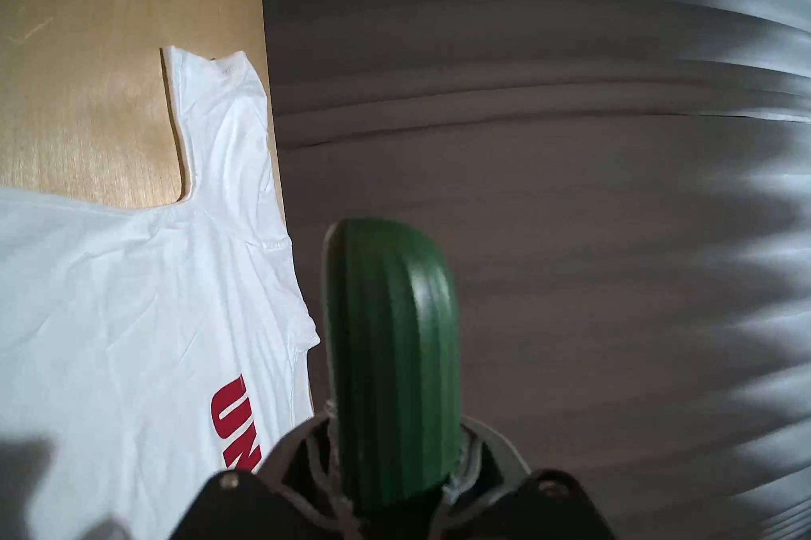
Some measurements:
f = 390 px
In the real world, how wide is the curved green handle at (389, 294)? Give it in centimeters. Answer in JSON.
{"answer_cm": 2.8}
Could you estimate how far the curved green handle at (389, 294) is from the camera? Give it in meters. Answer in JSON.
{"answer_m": 0.077}
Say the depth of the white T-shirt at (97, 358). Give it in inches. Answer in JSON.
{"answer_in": 6.6}
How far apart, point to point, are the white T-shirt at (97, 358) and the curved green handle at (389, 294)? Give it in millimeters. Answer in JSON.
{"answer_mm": 172}
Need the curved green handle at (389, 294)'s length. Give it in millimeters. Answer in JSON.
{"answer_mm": 62}
